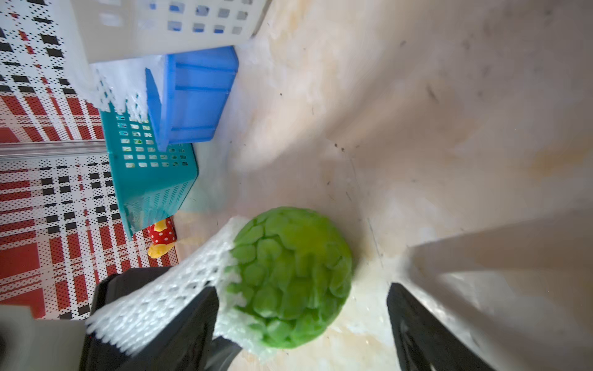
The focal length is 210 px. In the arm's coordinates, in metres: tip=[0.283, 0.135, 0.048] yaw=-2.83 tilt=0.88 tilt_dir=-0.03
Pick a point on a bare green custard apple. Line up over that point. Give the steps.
Bare green custard apple: at (291, 251)
Going straight down, the gripper lands at: (308, 295)
Gap right in the image ≈ -0.010 m
Gap up in the image ≈ 0.017 m
Image right, in the arm's axes = (cos(yaw), sin(yaw)) = (cos(-2.83), sin(-2.83)) = (-0.952, -0.307)
Image up, in the arm's axes = (-sin(yaw), cos(yaw)) = (0.307, -0.952)
Move = gap right · image right + gap up · image up = -0.010 · (-0.952, -0.307) + 0.017 · (0.307, -0.952) = (0.015, -0.013) m
Target = tip + move = (0.283, 0.135) + (0.015, -0.013) = (0.298, 0.122) m
Length of the move = √(0.015² + (-0.013)²) = 0.01985 m
Already lined up (within 0.02 m)? 0.01985 < 0.02, so yes
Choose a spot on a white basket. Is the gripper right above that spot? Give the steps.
White basket: at (116, 28)
Going straight down, the gripper lands at: (308, 295)
Gap right in the image ≈ -0.089 m
Gap up in the image ≈ 0.118 m
Image right, in the arm's axes = (cos(yaw), sin(yaw)) = (cos(-2.83), sin(-2.83)) = (-0.952, -0.307)
Image up, in the arm's axes = (-sin(yaw), cos(yaw)) = (0.307, -0.952)
Move = gap right · image right + gap up · image up = -0.089 · (-0.952, -0.307) + 0.118 · (0.307, -0.952) = (0.121, -0.085) m
Target = tip + move = (0.283, 0.135) + (0.121, -0.085) = (0.404, 0.050) m
Length of the move = √(0.121² + (-0.085)²) = 0.148 m
Lined up (within 0.02 m)? 0.148 ≥ 0.02, so no
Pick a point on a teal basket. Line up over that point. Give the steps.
Teal basket: at (155, 176)
Going straight down, the gripper lands at: (308, 295)
Gap right in the image ≈ -0.286 m
Gap up in the image ≈ 0.015 m
Image right, in the arm's axes = (cos(yaw), sin(yaw)) = (cos(-2.83), sin(-2.83)) = (-0.952, -0.307)
Image up, in the arm's axes = (-sin(yaw), cos(yaw)) = (0.307, -0.952)
Move = gap right · image right + gap up · image up = -0.286 · (-0.952, -0.307) + 0.015 · (0.307, -0.952) = (0.277, 0.074) m
Target = tip + move = (0.283, 0.135) + (0.277, 0.074) = (0.560, 0.209) m
Length of the move = √(0.277² + 0.074²) = 0.287 m
Already lined up (within 0.02 m)? 0.287 ≥ 0.02, so no
